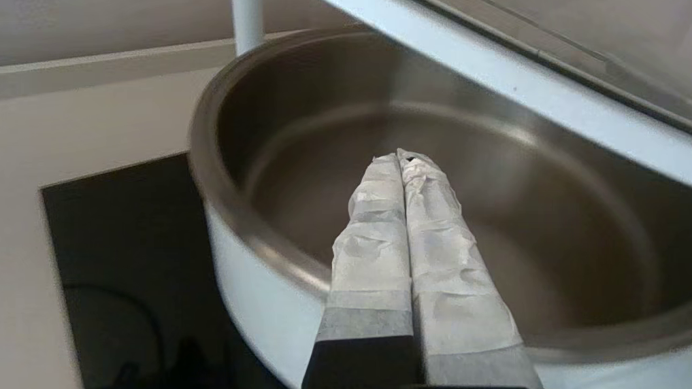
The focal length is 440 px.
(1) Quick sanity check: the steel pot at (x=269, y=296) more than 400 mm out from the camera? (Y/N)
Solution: N.
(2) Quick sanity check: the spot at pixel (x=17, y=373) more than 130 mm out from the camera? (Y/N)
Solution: Y.
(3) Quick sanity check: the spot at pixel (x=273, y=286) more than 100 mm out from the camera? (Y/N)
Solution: Y.
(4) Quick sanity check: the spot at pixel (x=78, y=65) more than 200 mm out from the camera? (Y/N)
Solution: Y.
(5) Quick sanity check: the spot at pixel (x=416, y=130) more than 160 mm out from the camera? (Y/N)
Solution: Y.
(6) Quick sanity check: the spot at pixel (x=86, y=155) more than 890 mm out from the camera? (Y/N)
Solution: N.
